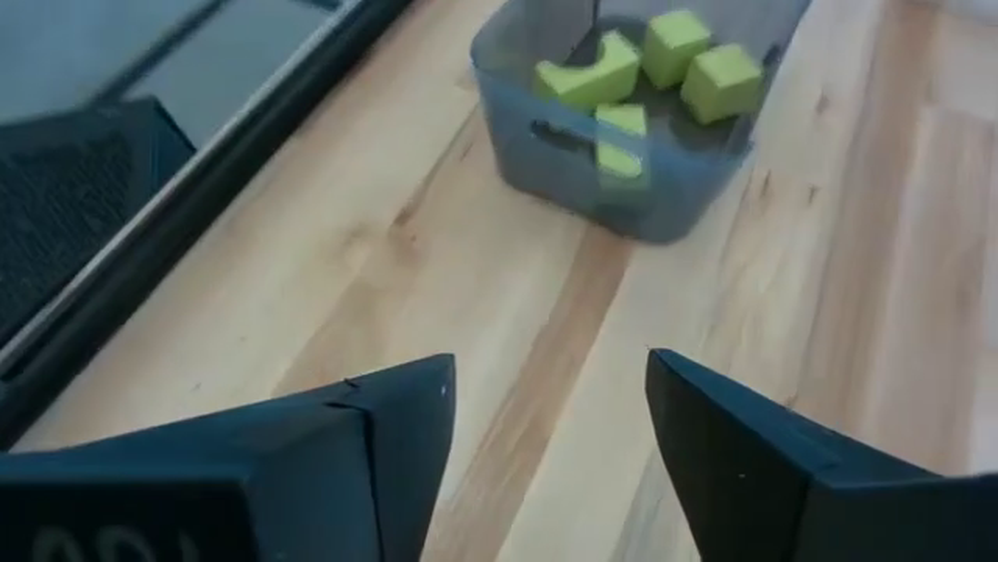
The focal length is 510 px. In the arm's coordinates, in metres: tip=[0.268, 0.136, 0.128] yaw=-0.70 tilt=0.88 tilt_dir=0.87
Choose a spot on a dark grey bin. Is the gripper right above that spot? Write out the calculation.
Dark grey bin: pixel (546, 133)
Spot straight below the gripper: (531, 481)
Error right in the image ≈ 0.009 m
Error up in the image ≈ 0.143 m
Image right, in the arm's axes = (cos(yaw), sin(yaw)) = (cos(-0.70), sin(-0.70)) = (0.765, -0.644)
Image up, in the arm's axes = (-sin(yaw), cos(yaw)) = (0.644, 0.765)
Move = error right × image right + error up × image up = 0.009 × (0.765, -0.644) + 0.143 × (0.644, 0.765) = (0.099, 0.104) m
New position = tip + move = (0.268, 0.136) + (0.099, 0.104) = (0.367, 0.240) m
Length of the move = √(0.099² + 0.104²) = 0.144 m
Lined up (within 0.02 m)? 0.144 ≥ 0.02, so no
